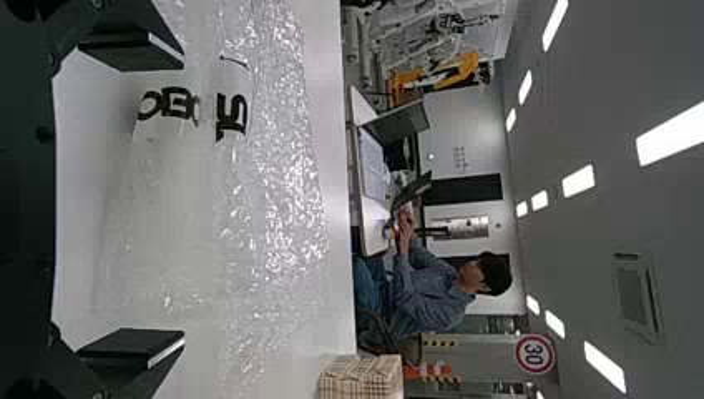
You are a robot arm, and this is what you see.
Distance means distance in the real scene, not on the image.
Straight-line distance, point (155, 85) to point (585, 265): 5.9 meters.
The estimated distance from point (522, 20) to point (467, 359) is 7.0 meters.
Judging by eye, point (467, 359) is 7.6 meters from the camera.
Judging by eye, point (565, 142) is 5.4 meters from the camera.
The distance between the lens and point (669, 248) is 3.0 meters.
